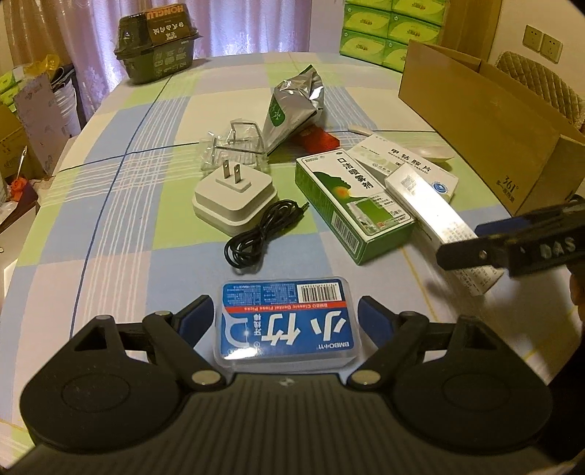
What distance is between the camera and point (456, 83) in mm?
296

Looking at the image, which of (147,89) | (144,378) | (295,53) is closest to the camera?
(144,378)

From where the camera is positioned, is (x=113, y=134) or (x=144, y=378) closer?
(x=144, y=378)

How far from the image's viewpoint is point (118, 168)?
11.48 inches

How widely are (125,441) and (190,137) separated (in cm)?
35.5

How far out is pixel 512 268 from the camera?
4.36 inches

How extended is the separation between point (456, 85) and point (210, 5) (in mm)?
1385

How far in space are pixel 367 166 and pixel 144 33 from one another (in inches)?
20.28

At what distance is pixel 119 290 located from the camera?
0.619ft

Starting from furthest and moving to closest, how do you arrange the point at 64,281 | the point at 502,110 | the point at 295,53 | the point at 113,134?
the point at 295,53 > the point at 113,134 > the point at 502,110 > the point at 64,281

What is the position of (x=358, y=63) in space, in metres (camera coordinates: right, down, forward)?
(0.187, -0.449, 0.598)

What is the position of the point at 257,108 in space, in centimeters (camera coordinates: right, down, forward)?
(-4.5, -19.3, 38.8)

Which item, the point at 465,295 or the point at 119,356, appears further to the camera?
the point at 465,295

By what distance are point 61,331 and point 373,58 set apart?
2.668ft

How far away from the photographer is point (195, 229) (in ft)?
0.764

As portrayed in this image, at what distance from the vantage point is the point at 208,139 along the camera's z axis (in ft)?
1.077

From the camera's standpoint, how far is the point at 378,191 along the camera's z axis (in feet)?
0.740

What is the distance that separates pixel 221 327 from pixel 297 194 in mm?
165

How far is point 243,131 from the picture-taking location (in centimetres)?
29.3

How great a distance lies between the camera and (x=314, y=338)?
0.129m

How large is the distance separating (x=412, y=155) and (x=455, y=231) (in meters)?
0.140

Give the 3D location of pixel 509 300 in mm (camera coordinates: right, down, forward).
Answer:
(210, 62, 188)

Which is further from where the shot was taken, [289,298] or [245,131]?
[245,131]
